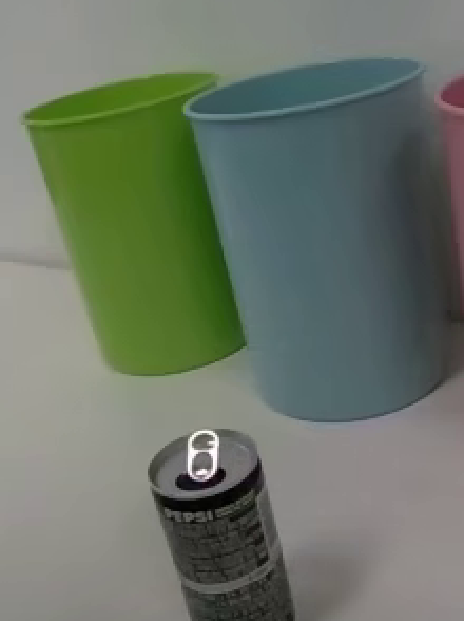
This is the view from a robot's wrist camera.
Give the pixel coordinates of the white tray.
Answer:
I don't see a white tray.
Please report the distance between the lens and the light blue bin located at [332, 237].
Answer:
around 52.4 centimetres
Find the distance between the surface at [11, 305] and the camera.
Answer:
around 93.4 centimetres
